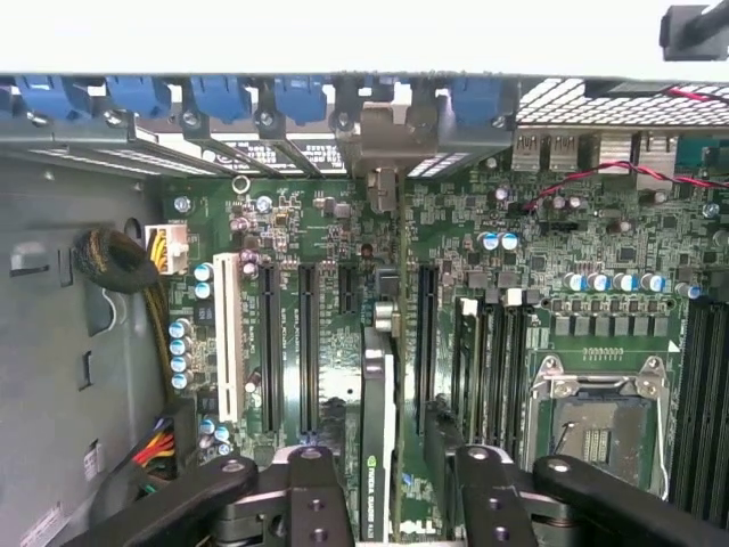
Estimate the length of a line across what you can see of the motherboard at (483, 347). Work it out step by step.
Physical size ≈ 27.0 cm
Endpoints: (174, 367), (687, 335)
Apparent size = √((687 − 174)² + (367 − 335)²) = 514 px
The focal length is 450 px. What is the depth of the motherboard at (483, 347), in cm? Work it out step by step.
Distance from the camera = focal length × physical size / apparent size = 450 × 27.0 / 514 = 23.6 cm
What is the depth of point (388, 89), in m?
0.113
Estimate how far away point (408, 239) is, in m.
0.229
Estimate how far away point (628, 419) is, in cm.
24.0
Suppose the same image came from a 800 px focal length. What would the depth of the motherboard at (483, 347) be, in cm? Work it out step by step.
Distance from the camera = focal length × physical size / apparent size = 800 × 27.0 / 514 = 42.0 cm
